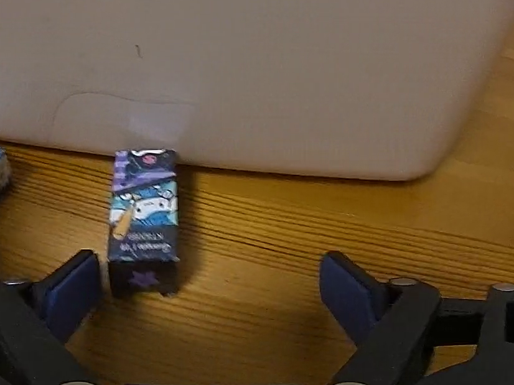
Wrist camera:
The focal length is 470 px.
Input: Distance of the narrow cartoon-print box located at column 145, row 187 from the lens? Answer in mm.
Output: Roughly 166mm.
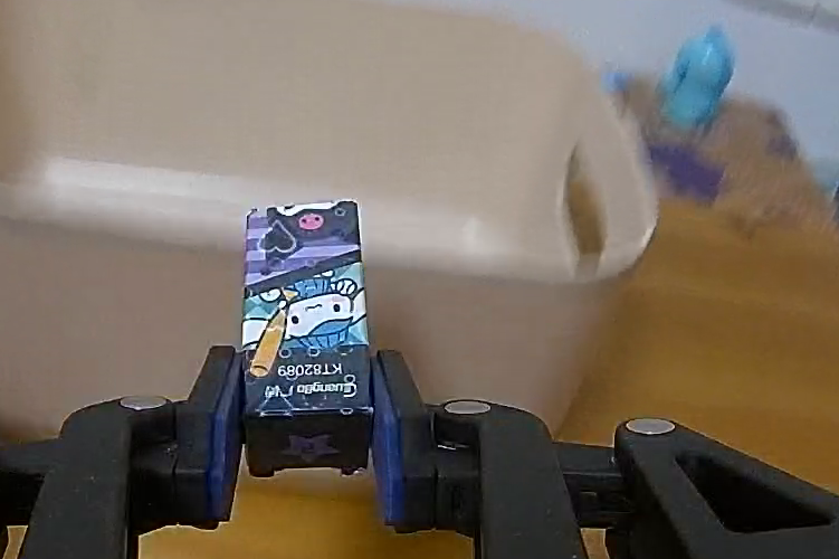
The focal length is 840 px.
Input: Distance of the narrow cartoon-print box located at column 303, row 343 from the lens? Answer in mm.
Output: Roughly 131mm.
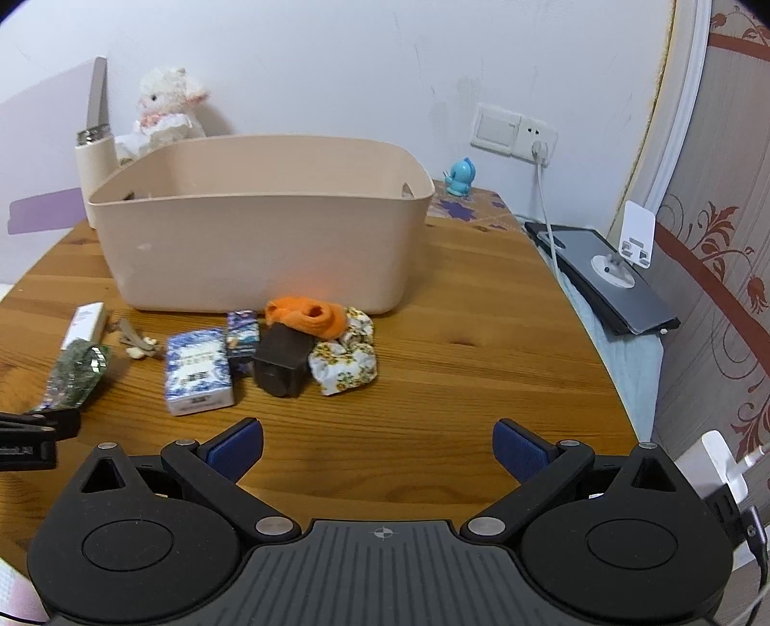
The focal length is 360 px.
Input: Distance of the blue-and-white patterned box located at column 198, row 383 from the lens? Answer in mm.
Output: Roughly 214mm.
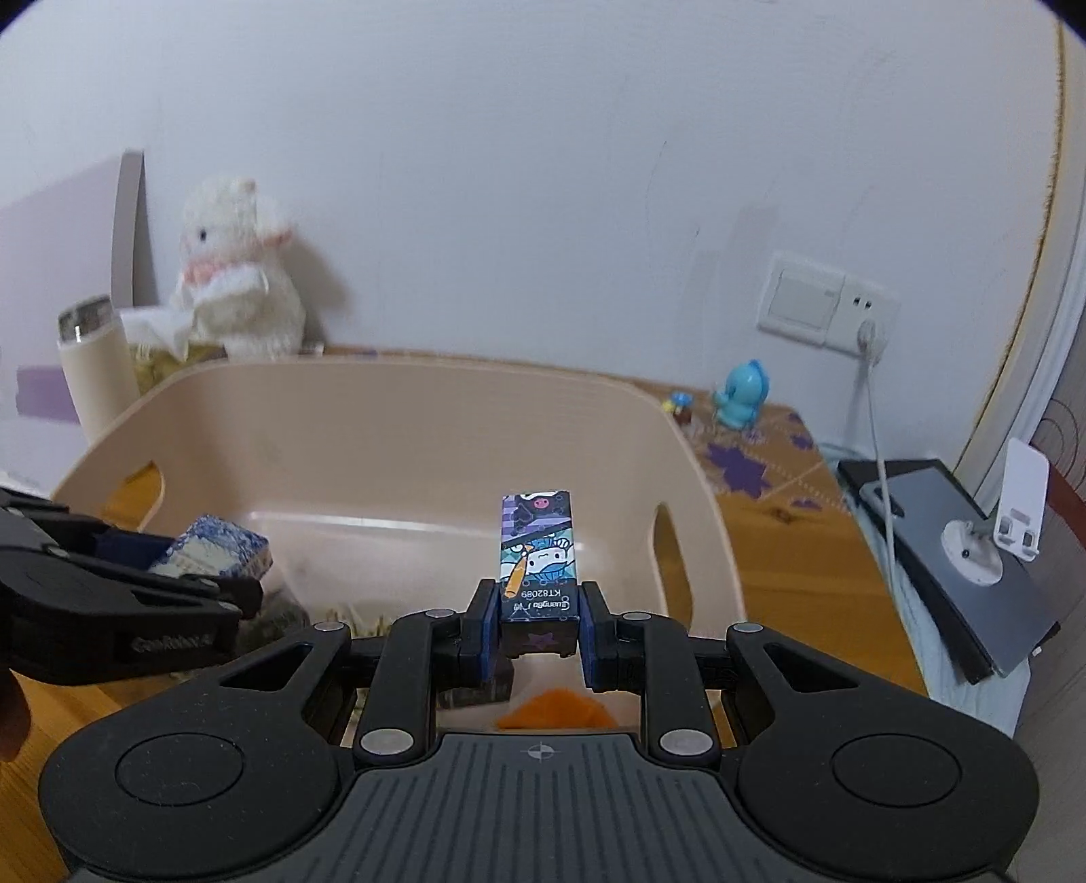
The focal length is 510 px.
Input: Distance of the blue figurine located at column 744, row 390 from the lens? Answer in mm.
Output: Roughly 465mm.
